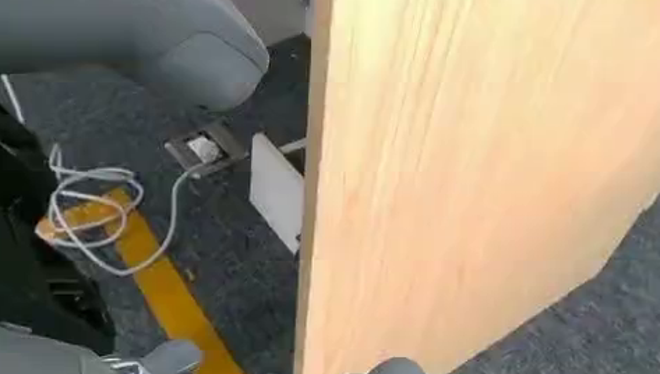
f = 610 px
Of the point at <56, 119> and the point at <387, 49>, is the latter farther from the camera? (yes/no)
No.
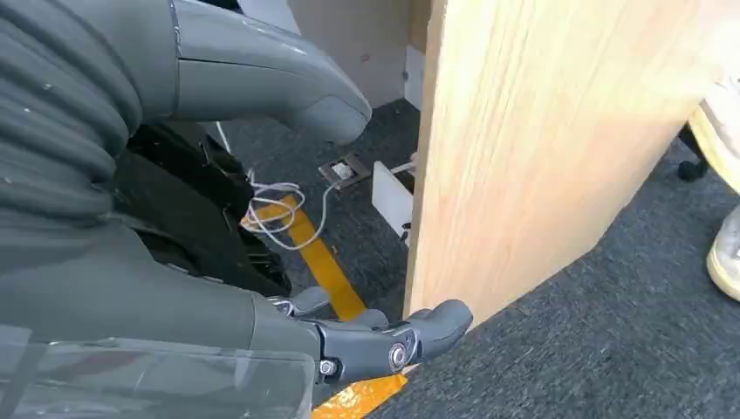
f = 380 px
Of the point at <409, 143> and the point at <645, 369>, is the latter farther from the camera? (yes/no)
No.
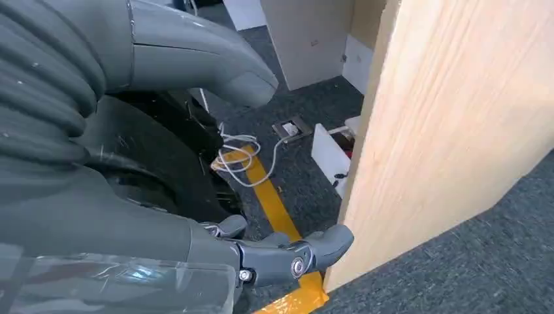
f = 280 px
Of the point at <421, 59> and the point at <527, 296>, is the latter farther from the camera? (yes/no)
Yes.
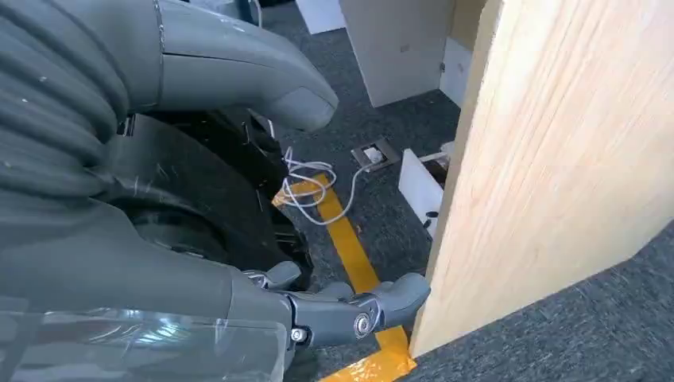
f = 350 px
Of the point at <457, 25> and the point at <630, 221>, is the latter farther from the camera? (yes/no)
No.
